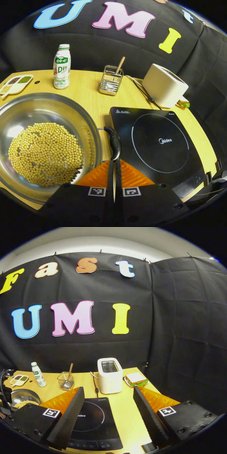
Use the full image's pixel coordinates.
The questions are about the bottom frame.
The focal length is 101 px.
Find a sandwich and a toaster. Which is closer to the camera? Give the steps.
Sandwich: at (136, 378), depth ≈ 57.0 cm
Toaster: at (109, 375), depth ≈ 47.8 cm
Compare the depths: 47.8 < 57.0
Closer: toaster
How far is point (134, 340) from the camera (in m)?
1.037
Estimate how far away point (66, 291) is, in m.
0.751
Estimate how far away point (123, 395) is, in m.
0.487
